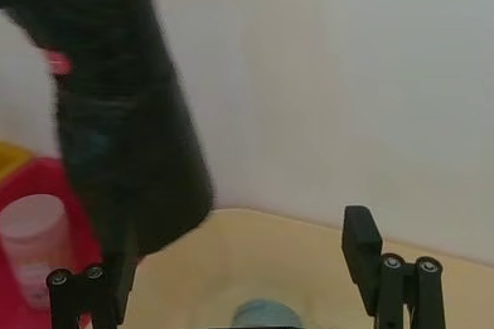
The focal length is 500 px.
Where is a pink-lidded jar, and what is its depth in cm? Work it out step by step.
Position in the image: (32, 227)
Edges: (9, 260), (69, 242)
Span in the image = sqrt((69 - 9)**2 + (260 - 242)**2) = 63 px
Physical span ~ 4.4 cm
Distance from the camera = focal length * physical span / span in the image = 500 * 4.4 / 63 = 34.9 cm
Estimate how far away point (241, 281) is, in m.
0.392
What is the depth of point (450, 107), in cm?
28.9
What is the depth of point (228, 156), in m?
0.381
